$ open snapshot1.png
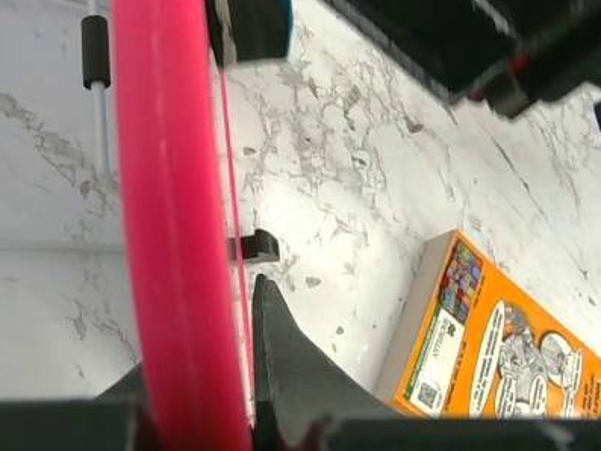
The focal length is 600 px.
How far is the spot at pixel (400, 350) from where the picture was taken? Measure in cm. That's 37.2 cm.
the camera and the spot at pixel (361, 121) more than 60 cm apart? no
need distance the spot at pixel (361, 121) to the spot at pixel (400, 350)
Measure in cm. roughly 16.6 cm
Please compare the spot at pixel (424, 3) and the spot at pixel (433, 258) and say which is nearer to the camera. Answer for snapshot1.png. The spot at pixel (424, 3) is closer.
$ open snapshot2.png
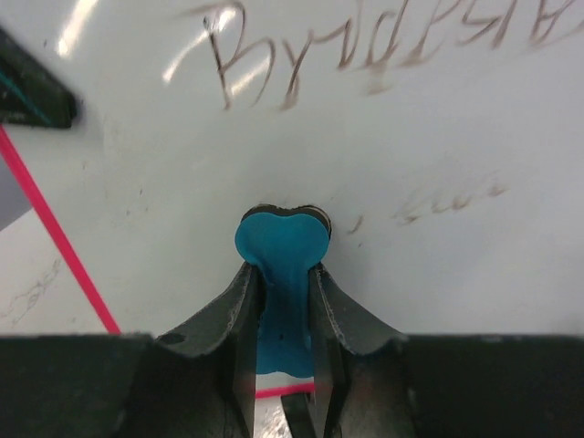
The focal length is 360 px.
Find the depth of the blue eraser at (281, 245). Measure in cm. Roughly 13.1 cm.
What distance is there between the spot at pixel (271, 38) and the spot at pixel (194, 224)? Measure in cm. Somewhere around 7.9 cm.
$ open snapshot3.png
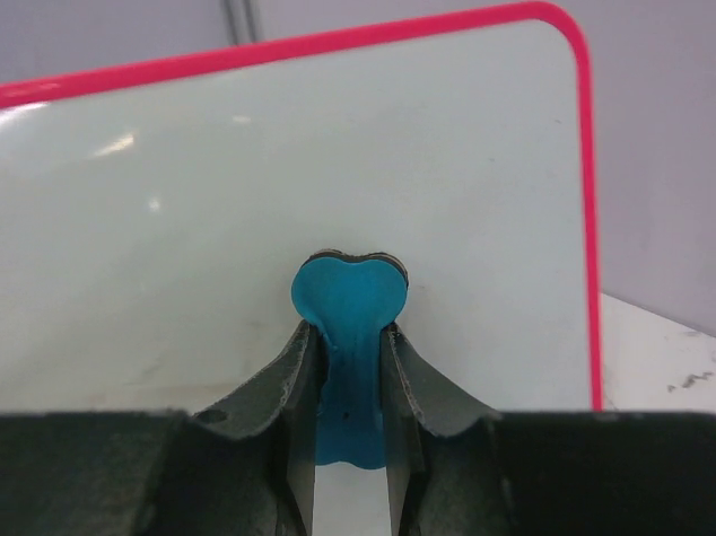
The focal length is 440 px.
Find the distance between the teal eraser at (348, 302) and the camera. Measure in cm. Looks like 13.0 cm.
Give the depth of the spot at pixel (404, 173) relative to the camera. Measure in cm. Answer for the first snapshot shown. About 44.4 cm from the camera.
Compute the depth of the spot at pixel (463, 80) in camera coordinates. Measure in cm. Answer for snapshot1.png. Maybe 16.3 cm.
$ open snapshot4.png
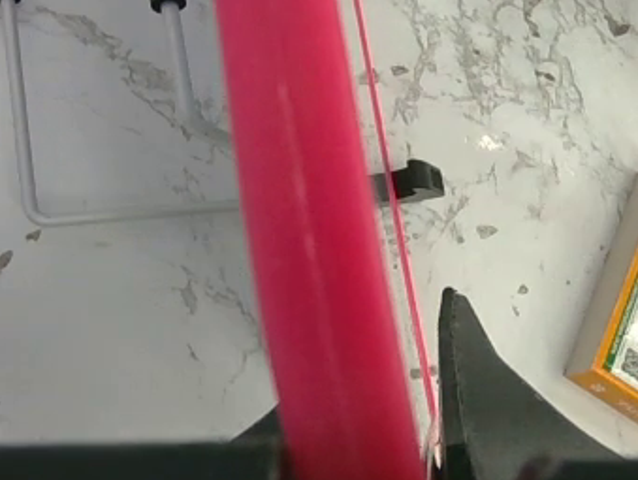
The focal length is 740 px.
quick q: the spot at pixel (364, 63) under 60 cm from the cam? yes
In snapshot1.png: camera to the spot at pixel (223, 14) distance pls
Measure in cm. Estimated at 14.4 cm.
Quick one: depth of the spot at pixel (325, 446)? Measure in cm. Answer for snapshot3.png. That's 13.6 cm.
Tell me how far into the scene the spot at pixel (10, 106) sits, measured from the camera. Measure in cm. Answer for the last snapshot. Close to 30.7 cm.
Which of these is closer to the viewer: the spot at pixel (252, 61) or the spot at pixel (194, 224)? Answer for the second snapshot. The spot at pixel (252, 61) is closer to the camera.
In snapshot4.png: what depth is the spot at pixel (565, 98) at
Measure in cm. It's 39.1 cm away.
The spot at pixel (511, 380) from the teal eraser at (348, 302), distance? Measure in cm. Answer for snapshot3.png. Estimated: 10.3 cm.
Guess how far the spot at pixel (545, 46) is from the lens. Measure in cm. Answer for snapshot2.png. Its depth is about 12.6 cm.
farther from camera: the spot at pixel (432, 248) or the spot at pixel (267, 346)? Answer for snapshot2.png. The spot at pixel (432, 248) sits farther back.
